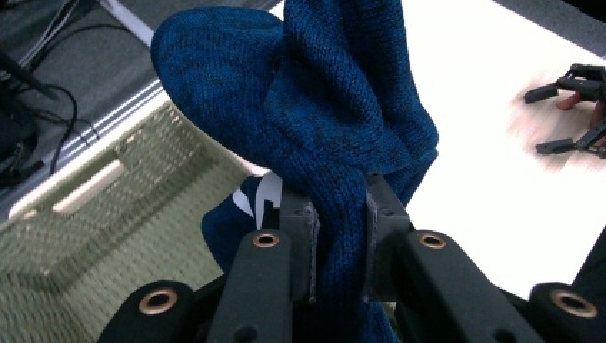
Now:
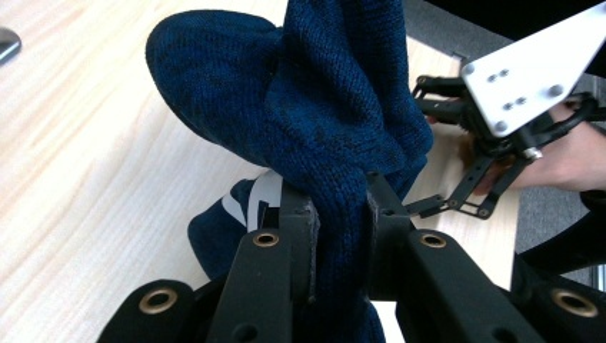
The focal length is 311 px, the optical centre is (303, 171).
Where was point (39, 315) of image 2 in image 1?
hidden
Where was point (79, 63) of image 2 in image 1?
hidden
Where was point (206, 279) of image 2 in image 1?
hidden
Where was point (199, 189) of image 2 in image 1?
hidden
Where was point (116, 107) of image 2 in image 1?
hidden
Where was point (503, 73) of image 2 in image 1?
out of view
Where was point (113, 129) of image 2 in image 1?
hidden
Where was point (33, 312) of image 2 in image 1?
hidden
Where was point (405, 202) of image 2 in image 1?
[541, 144]
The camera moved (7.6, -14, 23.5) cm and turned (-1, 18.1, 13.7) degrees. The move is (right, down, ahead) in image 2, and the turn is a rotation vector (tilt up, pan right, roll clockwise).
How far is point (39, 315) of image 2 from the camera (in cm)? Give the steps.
In image 1: hidden, so can't triangulate
Estimated depth ≈ 20.9 cm
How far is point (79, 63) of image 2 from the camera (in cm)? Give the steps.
In image 1: hidden, so can't triangulate
Estimated depth ≈ 28.8 cm
